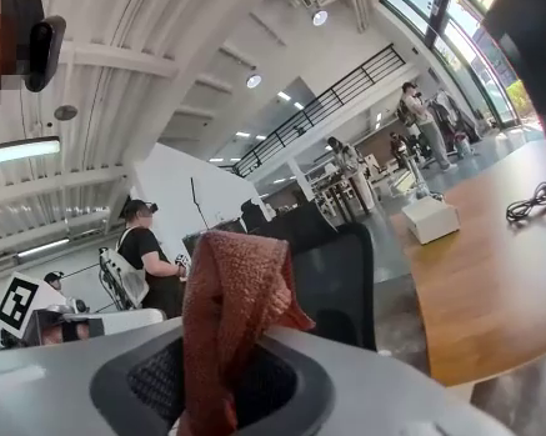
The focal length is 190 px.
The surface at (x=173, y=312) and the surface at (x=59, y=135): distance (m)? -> 2.351 meters.
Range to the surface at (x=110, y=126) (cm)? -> 166.6 centimeters.
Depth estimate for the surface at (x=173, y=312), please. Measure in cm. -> 104.6 centimeters.
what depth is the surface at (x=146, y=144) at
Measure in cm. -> 207.3 centimeters.
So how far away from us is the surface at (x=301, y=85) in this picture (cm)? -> 587.3 centimeters.
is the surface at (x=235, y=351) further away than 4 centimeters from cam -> Yes.
